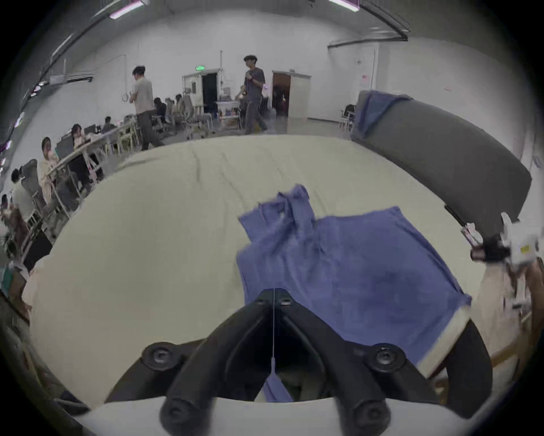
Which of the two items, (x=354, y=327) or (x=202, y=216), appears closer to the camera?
(x=354, y=327)

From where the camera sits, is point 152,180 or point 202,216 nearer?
point 202,216

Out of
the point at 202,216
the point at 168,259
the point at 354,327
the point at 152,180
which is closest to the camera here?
the point at 354,327

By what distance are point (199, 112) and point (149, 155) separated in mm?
2968

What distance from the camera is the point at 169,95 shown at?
165.71 inches

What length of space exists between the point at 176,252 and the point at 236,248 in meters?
0.139

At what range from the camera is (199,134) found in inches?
128.04

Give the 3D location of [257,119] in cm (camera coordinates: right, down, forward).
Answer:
(-33.1, -228.8, 327.5)

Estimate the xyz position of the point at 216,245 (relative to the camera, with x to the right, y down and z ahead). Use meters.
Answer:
(-0.122, 0.060, 0.338)

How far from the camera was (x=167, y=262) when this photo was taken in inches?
11.49

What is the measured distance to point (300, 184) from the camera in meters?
0.549

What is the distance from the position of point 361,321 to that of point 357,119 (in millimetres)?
1484

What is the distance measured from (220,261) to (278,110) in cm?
728.2

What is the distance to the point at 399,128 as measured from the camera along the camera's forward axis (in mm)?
761

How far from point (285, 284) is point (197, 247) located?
8.07 inches

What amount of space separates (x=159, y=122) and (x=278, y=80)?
484.2 cm

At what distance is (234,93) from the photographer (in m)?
4.942

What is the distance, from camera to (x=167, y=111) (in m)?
2.985

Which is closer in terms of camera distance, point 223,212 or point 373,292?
point 373,292

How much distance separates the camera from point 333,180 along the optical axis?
0.593m

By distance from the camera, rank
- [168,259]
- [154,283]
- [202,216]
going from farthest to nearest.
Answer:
[202,216] > [168,259] > [154,283]

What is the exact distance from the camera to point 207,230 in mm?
370

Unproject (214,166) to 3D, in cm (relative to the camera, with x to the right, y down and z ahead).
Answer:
(-25.1, -22.6, 64.8)
